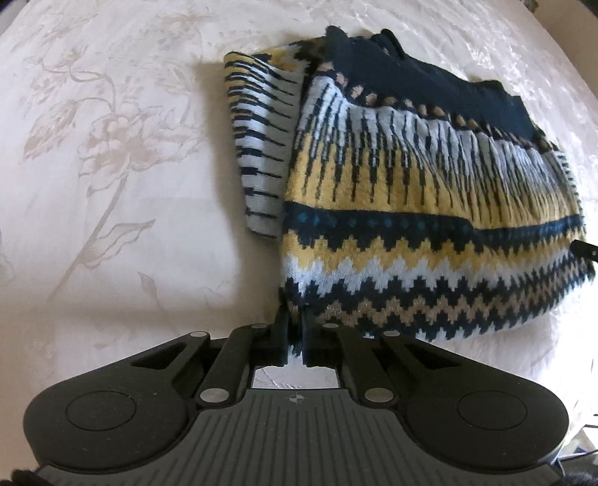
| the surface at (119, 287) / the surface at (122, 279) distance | 0.5 centimeters |
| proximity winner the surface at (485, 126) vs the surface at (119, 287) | the surface at (119, 287) |
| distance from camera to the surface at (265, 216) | 14.7 centimeters |
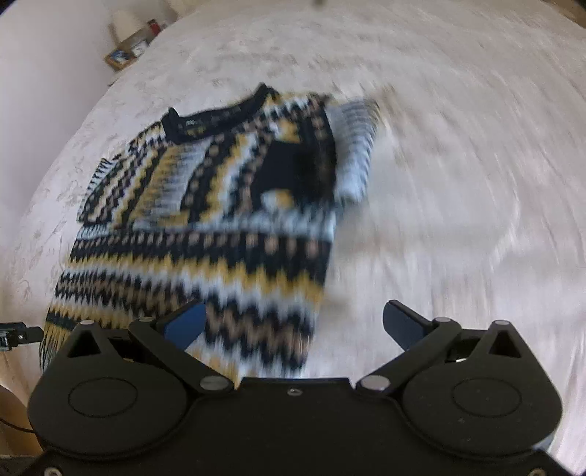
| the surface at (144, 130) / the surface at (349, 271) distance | 42.5 centimeters |
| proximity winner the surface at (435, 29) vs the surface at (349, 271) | the surface at (349, 271) |
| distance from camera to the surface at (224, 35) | 55.3 centimeters |
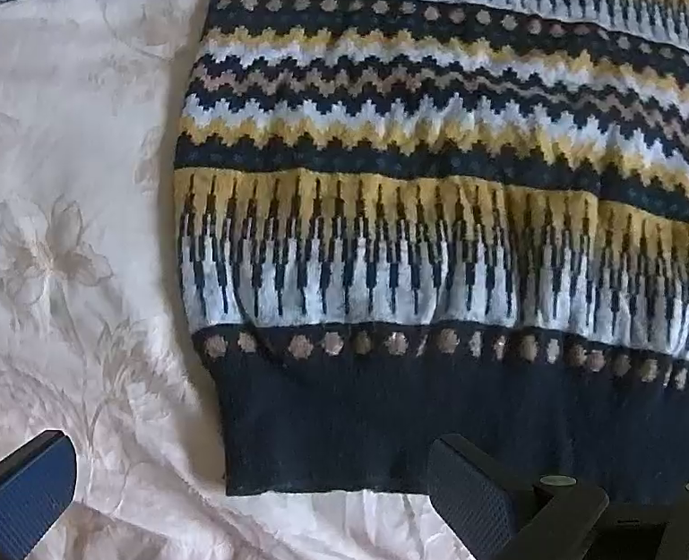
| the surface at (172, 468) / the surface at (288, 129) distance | 18.6 centimeters |
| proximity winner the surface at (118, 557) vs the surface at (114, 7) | the surface at (118, 557) |
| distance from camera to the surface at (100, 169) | 33.6 centimeters |
